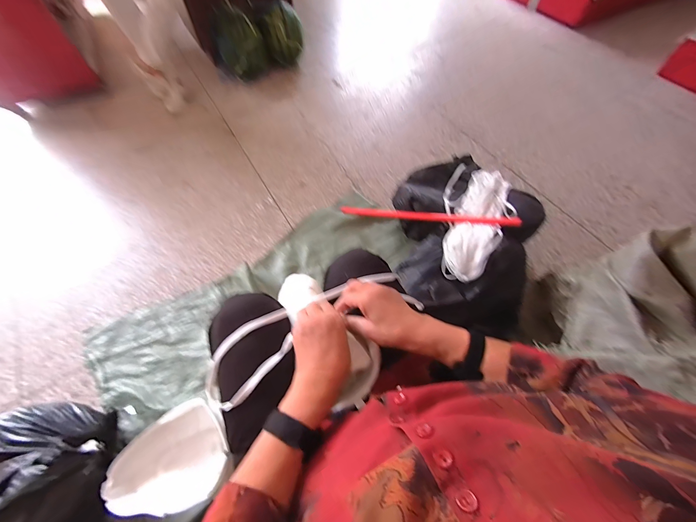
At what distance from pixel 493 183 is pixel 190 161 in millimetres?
1267

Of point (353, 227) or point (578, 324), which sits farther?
point (353, 227)

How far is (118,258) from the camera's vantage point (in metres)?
1.11

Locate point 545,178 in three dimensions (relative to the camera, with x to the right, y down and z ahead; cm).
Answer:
(86.6, -36.3, 130.4)

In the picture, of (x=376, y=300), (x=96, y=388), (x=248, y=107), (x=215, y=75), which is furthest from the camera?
(x=215, y=75)

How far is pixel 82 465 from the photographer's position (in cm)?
63.9

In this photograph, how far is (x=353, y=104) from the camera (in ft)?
5.16

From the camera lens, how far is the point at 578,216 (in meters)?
1.19

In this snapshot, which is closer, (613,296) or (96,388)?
(613,296)

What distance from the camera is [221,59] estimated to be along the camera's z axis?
162.0 cm

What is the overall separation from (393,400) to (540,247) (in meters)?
1.08

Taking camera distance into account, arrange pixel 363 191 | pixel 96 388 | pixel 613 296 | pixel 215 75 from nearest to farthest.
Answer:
pixel 613 296 → pixel 96 388 → pixel 363 191 → pixel 215 75

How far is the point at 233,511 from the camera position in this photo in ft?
0.89

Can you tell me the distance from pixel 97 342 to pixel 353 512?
3.557 ft

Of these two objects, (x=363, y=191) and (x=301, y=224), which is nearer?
(x=301, y=224)

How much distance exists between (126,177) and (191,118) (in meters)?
0.44

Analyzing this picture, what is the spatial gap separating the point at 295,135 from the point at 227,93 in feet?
1.63

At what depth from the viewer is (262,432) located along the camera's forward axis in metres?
0.33

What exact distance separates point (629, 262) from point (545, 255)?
34.0 cm

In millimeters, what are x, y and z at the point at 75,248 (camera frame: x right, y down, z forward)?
(-1158, -51, 1262)

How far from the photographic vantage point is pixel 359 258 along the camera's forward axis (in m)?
0.54

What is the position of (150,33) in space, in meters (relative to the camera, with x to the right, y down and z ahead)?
(-0.872, -1.004, 1.309)

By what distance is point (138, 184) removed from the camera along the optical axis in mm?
1259
